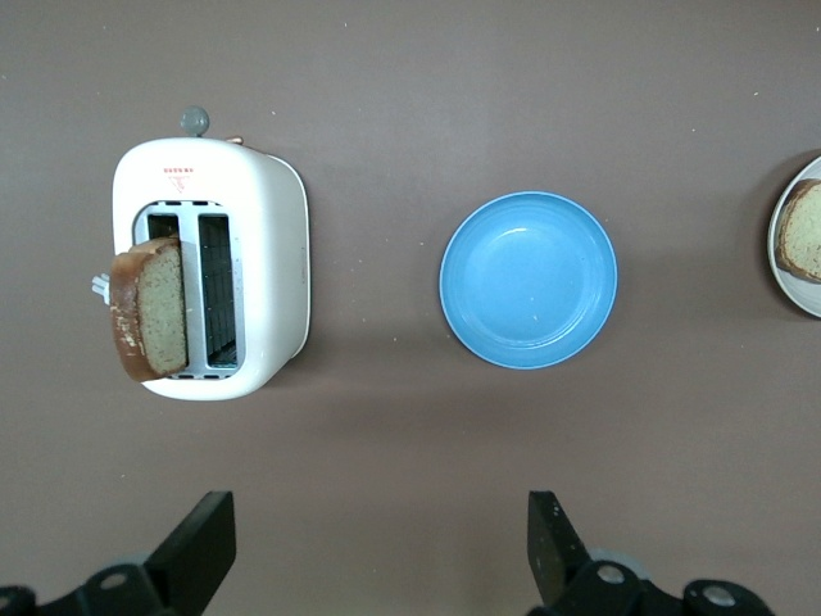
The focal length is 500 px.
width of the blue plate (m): 0.197
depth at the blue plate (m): 0.567
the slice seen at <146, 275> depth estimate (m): 0.361
